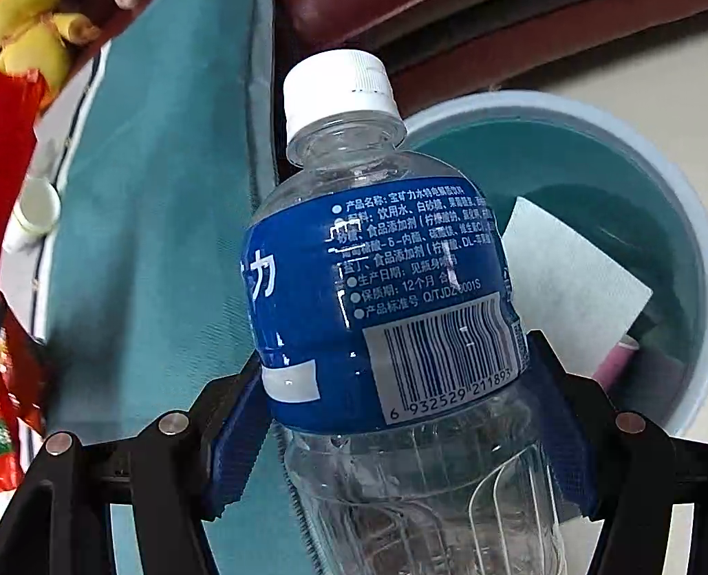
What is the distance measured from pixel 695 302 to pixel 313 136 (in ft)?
0.584

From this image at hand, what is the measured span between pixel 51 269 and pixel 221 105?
0.744 ft

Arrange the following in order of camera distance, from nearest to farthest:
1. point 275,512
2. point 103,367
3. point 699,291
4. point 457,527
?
point 457,527 → point 699,291 → point 275,512 → point 103,367

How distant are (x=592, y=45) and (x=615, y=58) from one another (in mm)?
174

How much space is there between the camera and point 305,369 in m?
0.080

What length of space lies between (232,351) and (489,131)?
0.188 metres

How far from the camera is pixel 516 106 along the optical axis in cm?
20.6

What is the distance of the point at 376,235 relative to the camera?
77mm

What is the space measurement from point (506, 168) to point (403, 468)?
0.750ft

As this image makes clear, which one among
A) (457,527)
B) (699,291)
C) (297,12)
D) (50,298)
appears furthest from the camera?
(297,12)

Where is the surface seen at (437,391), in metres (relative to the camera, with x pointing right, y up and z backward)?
(0.015, -0.019, -0.075)

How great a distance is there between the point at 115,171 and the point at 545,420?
1.068ft

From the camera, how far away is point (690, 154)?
1.618 ft

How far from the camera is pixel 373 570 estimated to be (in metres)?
0.089

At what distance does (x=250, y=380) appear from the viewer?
0.098 m

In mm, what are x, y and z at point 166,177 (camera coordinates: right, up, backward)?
(-112, 61, -226)

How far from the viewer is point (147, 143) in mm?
258

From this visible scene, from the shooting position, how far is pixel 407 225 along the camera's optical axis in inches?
3.06

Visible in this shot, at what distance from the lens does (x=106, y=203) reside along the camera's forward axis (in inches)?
10.93

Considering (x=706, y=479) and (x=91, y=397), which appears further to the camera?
(x=91, y=397)

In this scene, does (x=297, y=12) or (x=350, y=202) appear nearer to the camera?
(x=350, y=202)

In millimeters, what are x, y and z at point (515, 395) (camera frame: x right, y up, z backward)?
(33, -24, -84)

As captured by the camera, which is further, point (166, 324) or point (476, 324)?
point (166, 324)
